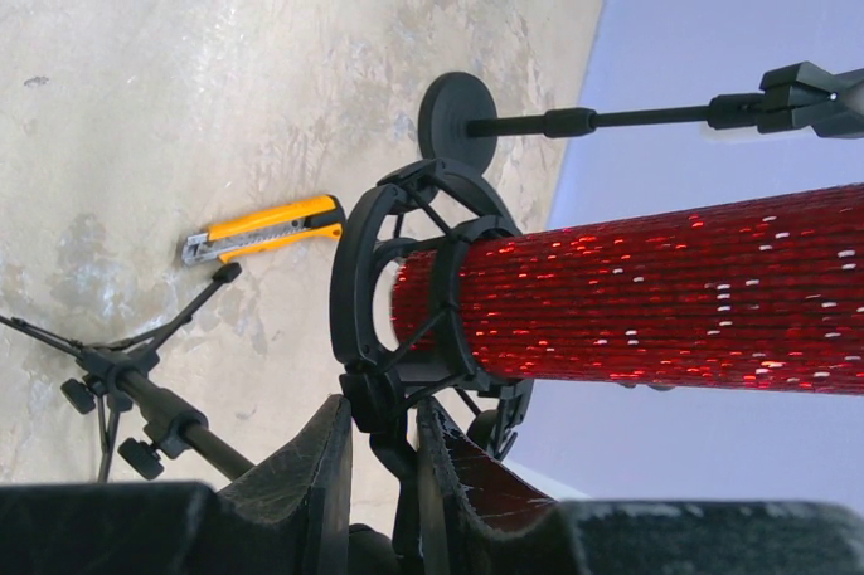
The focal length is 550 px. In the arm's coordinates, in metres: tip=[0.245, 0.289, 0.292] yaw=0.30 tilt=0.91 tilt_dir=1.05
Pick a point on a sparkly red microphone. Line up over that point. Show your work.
Sparkly red microphone: pixel (748, 295)
Going straight down, the gripper lands at: (82, 272)
Error right in the image ≈ 0.024 m
Error up in the image ≈ 0.039 m, after correcting for the viewing angle (in raw pixels, the point is below the landing spot)
Image right, in the arm's axes = (cos(yaw), sin(yaw)) = (cos(0.30), sin(0.30)) = (0.955, 0.296)
Image up, in the arm's axes = (-sin(yaw), cos(yaw)) = (-0.296, 0.955)
Move = error right × image right + error up × image up = 0.024 × (0.955, 0.296) + 0.039 × (-0.296, 0.955) = (0.011, 0.044) m
Goal = tip + move = (0.245, 0.289) + (0.011, 0.044) = (0.256, 0.333) m
Distance to move = √(0.011² + 0.044²) = 0.045 m
Lined up to begin with (within 0.02 m)? 0.045 ≥ 0.02, so no
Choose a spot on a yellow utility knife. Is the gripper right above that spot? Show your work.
Yellow utility knife: pixel (270, 229)
Going straight down, the gripper lands at: (82, 272)
Error right in the image ≈ 0.132 m
Error up in the image ≈ 0.019 m
Image right, in the arm's axes = (cos(yaw), sin(yaw)) = (cos(0.30), sin(0.30)) = (0.955, 0.296)
Image up, in the arm's axes = (-sin(yaw), cos(yaw)) = (-0.296, 0.955)
Move = error right × image right + error up × image up = 0.132 × (0.955, 0.296) + 0.019 × (-0.296, 0.955) = (0.120, 0.057) m
Goal = tip + move = (0.245, 0.289) + (0.120, 0.057) = (0.365, 0.346) m
Distance to move = √(0.120² + 0.057²) = 0.133 m
Lined up (within 0.02 m)? 0.133 ≥ 0.02, so no
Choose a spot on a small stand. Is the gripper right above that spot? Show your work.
Small stand: pixel (796, 103)
Going straight down, the gripper lands at: (82, 272)
Error right in the image ≈ 0.313 m
Error up in the image ≈ 0.103 m
Image right, in the arm's axes = (cos(yaw), sin(yaw)) = (cos(0.30), sin(0.30)) = (0.955, 0.296)
Image up, in the arm's axes = (-sin(yaw), cos(yaw)) = (-0.296, 0.955)
Move = error right × image right + error up × image up = 0.313 × (0.955, 0.296) + 0.103 × (-0.296, 0.955) = (0.268, 0.191) m
Goal = tip + move = (0.245, 0.289) + (0.268, 0.191) = (0.513, 0.480) m
Distance to move = √(0.268² + 0.191²) = 0.329 m
Lined up (within 0.02 m)? 0.329 ≥ 0.02, so no
